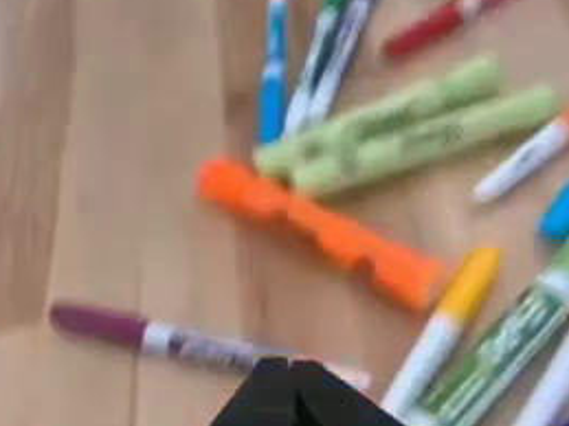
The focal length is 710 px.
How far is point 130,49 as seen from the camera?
0.416 m

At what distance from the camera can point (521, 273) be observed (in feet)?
0.918

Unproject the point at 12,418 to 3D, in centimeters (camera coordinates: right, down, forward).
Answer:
(-10.9, 8.2, 27.1)

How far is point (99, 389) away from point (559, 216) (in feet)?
0.624

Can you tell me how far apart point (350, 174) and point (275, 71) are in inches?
3.42

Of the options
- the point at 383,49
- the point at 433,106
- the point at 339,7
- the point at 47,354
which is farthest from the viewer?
the point at 339,7

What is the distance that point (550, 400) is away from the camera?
0.235m

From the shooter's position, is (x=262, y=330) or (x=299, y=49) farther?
(x=299, y=49)

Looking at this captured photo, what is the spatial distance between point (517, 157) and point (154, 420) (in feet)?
0.594

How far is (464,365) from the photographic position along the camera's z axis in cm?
24.4

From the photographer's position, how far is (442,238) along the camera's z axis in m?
0.296

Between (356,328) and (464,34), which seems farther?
(464,34)

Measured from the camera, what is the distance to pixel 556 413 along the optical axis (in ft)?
0.771

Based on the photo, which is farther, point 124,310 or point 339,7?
point 339,7

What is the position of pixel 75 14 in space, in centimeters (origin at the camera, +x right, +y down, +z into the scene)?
(-13.3, -12.6, 45.0)

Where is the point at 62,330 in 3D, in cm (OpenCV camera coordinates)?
(-9.4, 5.0, 29.3)

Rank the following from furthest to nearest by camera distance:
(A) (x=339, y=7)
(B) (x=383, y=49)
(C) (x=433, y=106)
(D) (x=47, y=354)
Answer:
(A) (x=339, y=7) → (B) (x=383, y=49) → (C) (x=433, y=106) → (D) (x=47, y=354)

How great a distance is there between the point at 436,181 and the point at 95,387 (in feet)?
0.549

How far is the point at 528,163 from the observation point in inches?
12.01

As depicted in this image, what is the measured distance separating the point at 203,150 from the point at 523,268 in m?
0.158

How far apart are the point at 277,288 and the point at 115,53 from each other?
201mm

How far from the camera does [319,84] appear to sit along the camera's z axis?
359 millimetres

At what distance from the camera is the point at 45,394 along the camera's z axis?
0.904 ft
